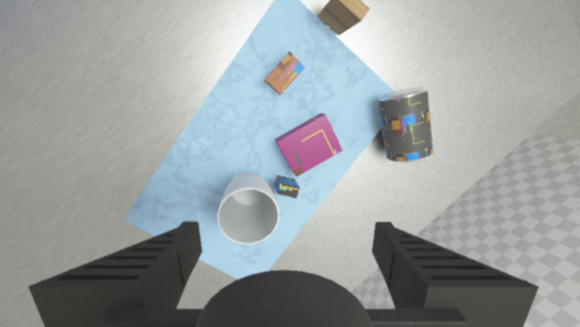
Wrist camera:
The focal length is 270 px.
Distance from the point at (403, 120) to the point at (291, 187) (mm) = 201
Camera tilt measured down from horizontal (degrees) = 74
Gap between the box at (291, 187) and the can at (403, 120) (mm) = 161
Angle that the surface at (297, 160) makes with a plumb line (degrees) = 90
